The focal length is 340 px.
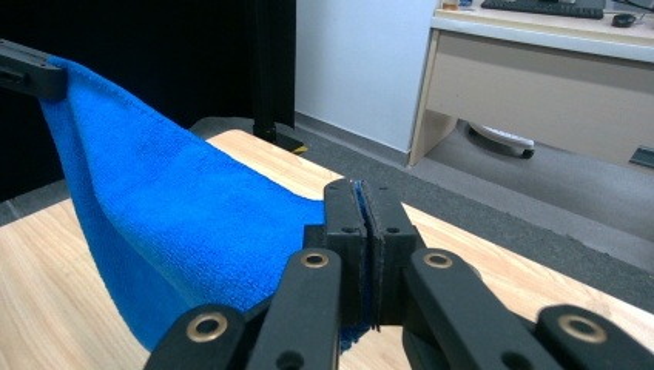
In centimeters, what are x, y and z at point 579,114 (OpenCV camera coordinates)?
(89.9, -24.8, 118.3)

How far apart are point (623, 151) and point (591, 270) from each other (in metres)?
0.431

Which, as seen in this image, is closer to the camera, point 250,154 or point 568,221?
point 250,154

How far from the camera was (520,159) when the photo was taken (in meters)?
1.794

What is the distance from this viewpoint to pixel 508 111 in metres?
1.337

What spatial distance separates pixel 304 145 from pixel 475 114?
0.894 m

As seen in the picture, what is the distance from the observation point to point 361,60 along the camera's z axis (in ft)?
5.357

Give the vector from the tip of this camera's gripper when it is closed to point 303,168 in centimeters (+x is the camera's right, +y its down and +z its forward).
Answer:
(-5.2, -3.6, 51.3)

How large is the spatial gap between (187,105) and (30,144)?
0.669 m

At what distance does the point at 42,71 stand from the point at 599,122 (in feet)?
4.856

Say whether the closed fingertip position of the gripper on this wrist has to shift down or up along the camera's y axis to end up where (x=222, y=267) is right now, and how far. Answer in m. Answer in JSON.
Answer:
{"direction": "down", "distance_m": 0.020}

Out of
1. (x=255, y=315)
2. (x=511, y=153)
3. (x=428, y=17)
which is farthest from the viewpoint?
(x=511, y=153)

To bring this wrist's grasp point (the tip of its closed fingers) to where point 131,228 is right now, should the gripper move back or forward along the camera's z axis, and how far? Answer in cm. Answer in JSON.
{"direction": "forward", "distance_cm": 4.6}

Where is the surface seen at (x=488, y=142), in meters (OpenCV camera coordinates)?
(0.937, -0.243, 1.935)

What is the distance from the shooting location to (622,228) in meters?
1.370

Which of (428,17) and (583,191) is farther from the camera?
(583,191)

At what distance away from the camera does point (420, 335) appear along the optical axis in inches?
2.69

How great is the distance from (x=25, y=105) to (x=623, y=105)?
2.171 m

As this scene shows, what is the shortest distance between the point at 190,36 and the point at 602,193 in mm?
2098

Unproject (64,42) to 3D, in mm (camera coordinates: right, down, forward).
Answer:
(-992, -539, 1259)

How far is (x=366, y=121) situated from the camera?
1785 mm

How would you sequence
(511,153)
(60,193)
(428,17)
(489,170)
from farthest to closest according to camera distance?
(511,153), (489,170), (60,193), (428,17)

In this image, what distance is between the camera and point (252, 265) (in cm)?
10.7

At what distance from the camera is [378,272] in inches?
3.10

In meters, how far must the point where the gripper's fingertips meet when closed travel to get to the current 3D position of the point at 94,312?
0.403

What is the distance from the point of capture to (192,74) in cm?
170.1

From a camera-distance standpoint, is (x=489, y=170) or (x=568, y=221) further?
(x=489, y=170)
